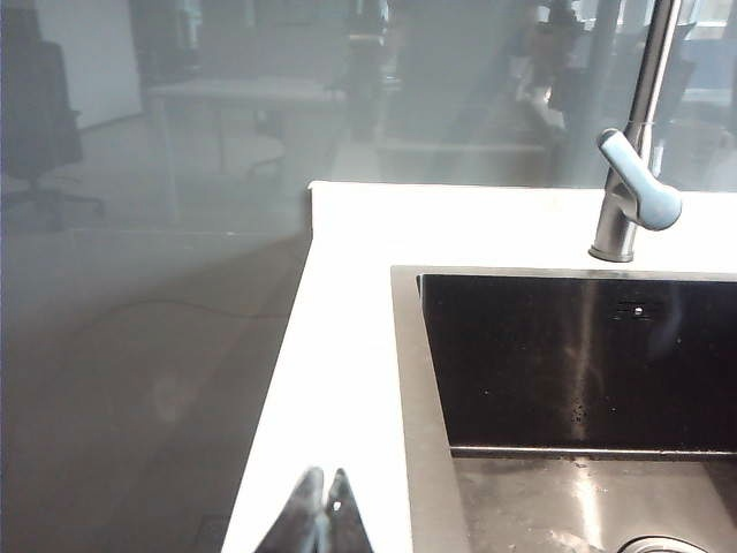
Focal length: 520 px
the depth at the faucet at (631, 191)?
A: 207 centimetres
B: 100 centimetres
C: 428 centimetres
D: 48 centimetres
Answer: D
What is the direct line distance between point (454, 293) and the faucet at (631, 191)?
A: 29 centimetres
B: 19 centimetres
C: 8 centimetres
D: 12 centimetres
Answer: B
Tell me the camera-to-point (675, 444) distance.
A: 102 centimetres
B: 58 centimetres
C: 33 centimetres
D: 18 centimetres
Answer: B
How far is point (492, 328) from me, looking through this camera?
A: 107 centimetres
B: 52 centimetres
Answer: B
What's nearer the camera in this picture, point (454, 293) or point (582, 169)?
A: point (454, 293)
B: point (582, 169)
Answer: A
